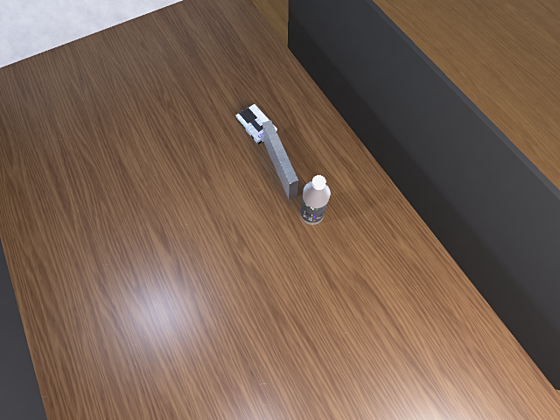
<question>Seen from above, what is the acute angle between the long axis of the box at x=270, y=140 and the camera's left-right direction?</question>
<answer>69 degrees</answer>
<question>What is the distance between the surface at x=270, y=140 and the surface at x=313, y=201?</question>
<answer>228 millimeters</answer>
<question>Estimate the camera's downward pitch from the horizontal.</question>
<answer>67 degrees</answer>
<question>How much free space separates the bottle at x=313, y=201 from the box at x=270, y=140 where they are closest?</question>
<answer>33 millimeters</answer>
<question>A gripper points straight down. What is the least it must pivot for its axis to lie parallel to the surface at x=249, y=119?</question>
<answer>90 degrees</answer>
